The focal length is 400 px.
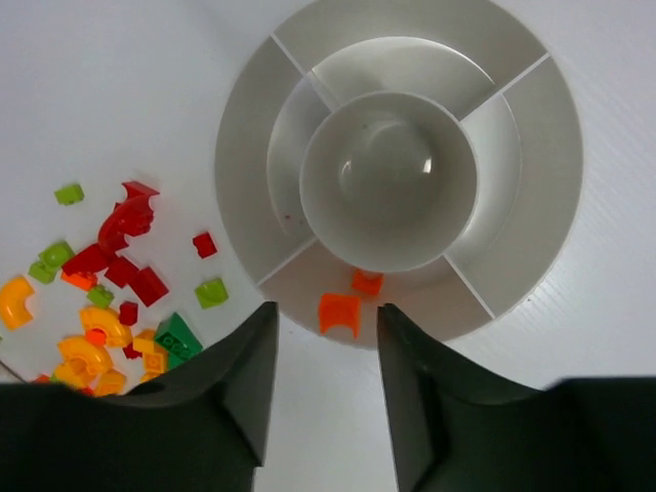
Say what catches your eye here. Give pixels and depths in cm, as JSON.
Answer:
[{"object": "dish", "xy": [246, 133], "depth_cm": 19.0}]

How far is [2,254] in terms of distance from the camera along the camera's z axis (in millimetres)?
303

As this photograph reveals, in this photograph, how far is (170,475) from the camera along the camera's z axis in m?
0.055

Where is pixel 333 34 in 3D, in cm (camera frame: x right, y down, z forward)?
(-0.1, -9.3, 17.2)

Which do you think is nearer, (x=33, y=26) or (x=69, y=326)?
(x=33, y=26)

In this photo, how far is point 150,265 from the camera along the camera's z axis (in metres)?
0.289

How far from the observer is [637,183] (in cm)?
23.4

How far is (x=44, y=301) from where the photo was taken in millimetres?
308

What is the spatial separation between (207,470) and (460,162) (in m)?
0.125

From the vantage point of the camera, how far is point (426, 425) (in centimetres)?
7.0

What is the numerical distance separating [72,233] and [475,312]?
0.281 m

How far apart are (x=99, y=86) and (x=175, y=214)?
0.096 meters

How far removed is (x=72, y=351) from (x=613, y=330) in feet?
1.264

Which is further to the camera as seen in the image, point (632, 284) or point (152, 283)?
point (152, 283)

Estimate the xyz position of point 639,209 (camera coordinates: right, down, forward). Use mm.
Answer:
(180, -24, 237)

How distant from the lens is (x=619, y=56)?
0.220m

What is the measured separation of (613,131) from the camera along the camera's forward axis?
0.751ft

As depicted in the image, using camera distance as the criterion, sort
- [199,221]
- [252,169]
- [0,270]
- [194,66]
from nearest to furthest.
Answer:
1. [252,169]
2. [194,66]
3. [199,221]
4. [0,270]
